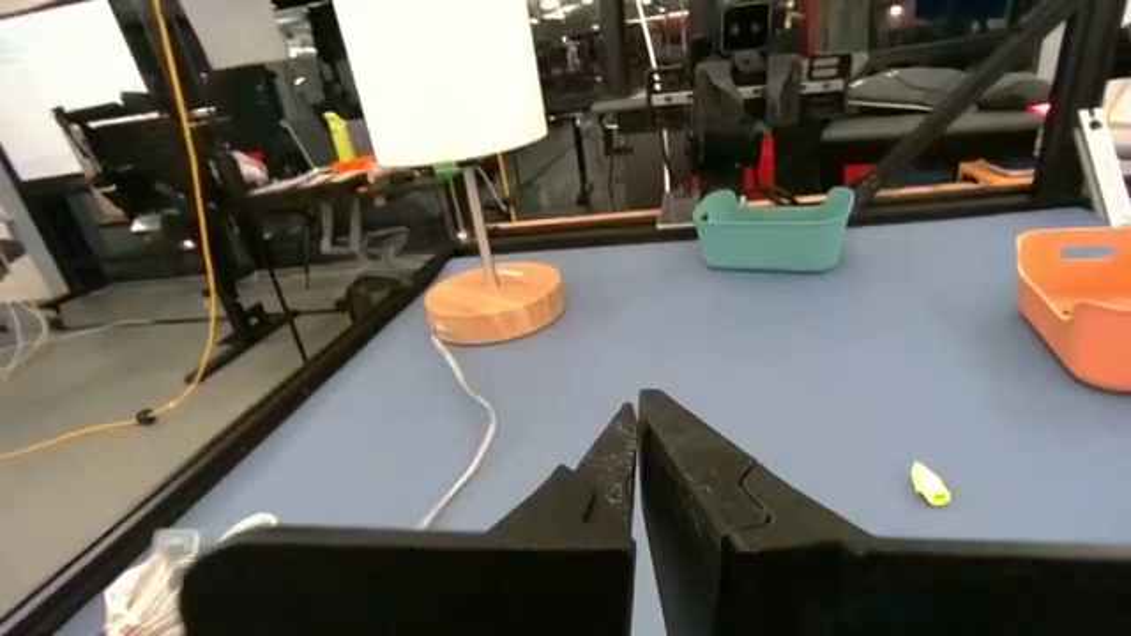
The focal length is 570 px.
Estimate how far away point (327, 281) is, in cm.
363.8
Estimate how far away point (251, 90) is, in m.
3.304
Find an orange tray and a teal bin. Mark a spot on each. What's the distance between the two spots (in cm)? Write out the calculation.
Orange tray: pixel (1073, 262), depth ≈ 44.5 cm
Teal bin: pixel (764, 239), depth ≈ 58.9 cm
Difference in the image plane ≈ 20.0 cm
Depth difference = 58.9 − 44.5 = 14.4 cm
Straight-line distance = √(difference in the image plane² + depth difference²) = √(20.0² + 14.4²) = 24.6 cm
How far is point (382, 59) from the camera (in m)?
0.445
